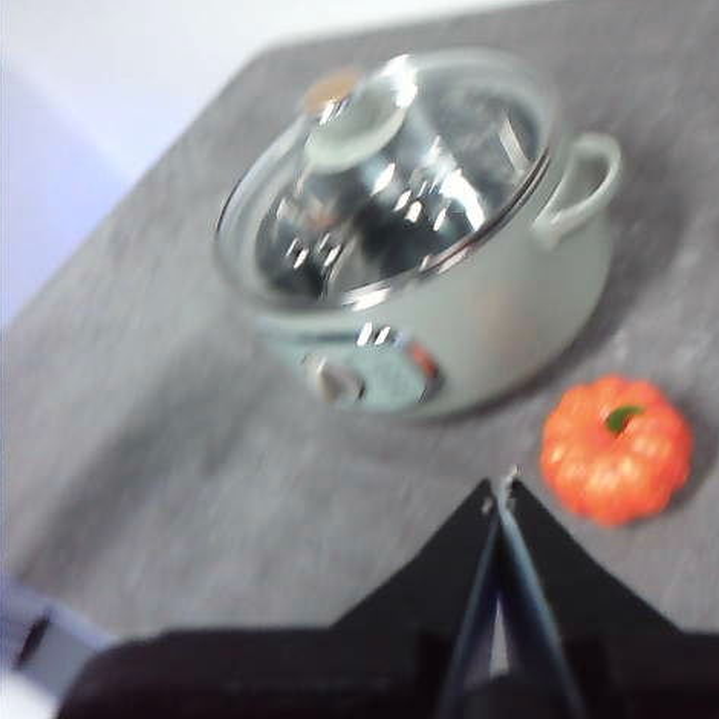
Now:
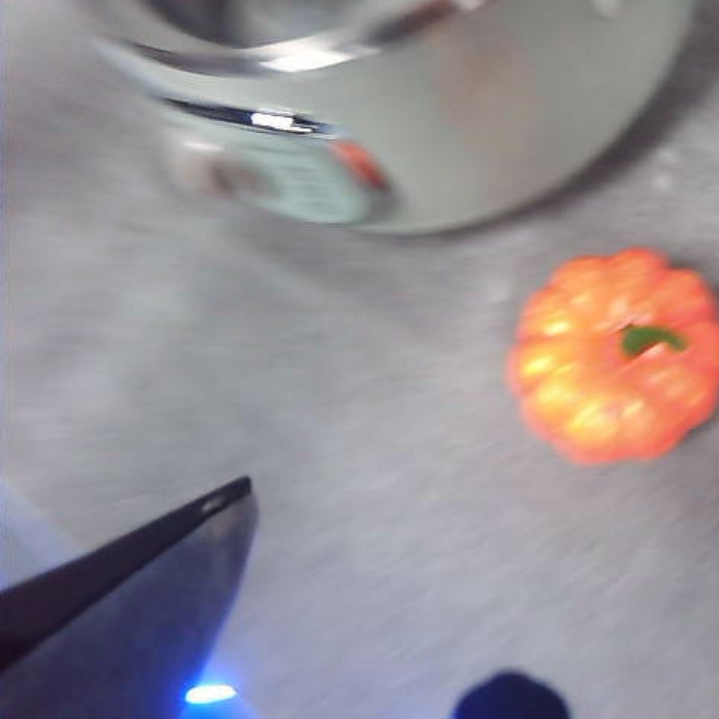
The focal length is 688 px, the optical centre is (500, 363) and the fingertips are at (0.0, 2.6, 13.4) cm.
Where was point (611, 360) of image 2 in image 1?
[605, 439]
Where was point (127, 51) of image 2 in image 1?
[276, 314]
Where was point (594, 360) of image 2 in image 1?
[594, 442]
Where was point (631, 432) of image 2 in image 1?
[628, 482]
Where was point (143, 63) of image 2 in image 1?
[285, 320]
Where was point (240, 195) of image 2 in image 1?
[348, 395]
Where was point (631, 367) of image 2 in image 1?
[618, 440]
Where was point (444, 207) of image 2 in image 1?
[475, 381]
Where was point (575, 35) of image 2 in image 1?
[540, 266]
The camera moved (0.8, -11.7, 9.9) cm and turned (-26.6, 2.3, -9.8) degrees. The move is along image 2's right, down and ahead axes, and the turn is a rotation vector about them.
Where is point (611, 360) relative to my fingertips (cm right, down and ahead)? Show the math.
Same point in image 1: (605, 439)
Lens distortion: small
Corrected for the turn = (605, 439) rotated by (26.6, -2.3, 9.8) degrees = (595, 127)
Disparity in y = 127 - 360 = -233 px
Pixels from centre = 127 - 363 = -236 px
Depth = (focal length * move down - pixels from centre * move ahead) / disparity = (688 * (-11.7) - (-236) * 9.9) / (-233) = (-8049.6 - (-2336.4)) / (-233) = -5713.2 / (-233) = 24.5 cm
Right of the camera = (x - centre x) * depth / focal length = (611 - 500) * 24.5 / 688 = 4.0 cm
Down from the camera = (y - centre y) * depth / focal length = (360 - 363) * 24.5 / 688 = -0.1 cm
From the fingertips = (right, down, depth) - fingertips = (4.0, -0.1, 24.5) - (0.0, 2.6, 13.4) = (4.0, -2.7, 11.1) cm
Would closing now pinch that exact spot? no
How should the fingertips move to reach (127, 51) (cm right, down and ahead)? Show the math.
Same point in image 1: (276, 314)
Lens distortion: small
Corrected for the turn = (276, 314) rotated by (26.6, -2.3, 9.8) degrees = (247, -99)
Disparity in y = -99 - 51 = -150 px
Pixels from centre = -99 - 363 = -462 px
Depth = (focal length * move down - pixels from centre * move ahead) / disparity = (688 * (-11.7) - (-462) * 9.9) / (-150) = (-8049.6 - (-4573.8)) / (-150) = -3475.8 / (-150) = 23.2 cm
Right of the camera = (x - centre x) * depth / focal length = (127 - 500) * 23.2 / 688 = -12.6 cm
Down from the camera = (y - centre y) * depth / focal length = (51 - 363) * 23.2 / 688 = -10.5 cm
From the fingertips = (right, down, depth) - fingertips = (-12.6, -10.5, 23.2) - (0.0, 2.6, 13.4) = (-12.6, -13.1, 9.8) cm
Would closing now pinch that exact spot? no
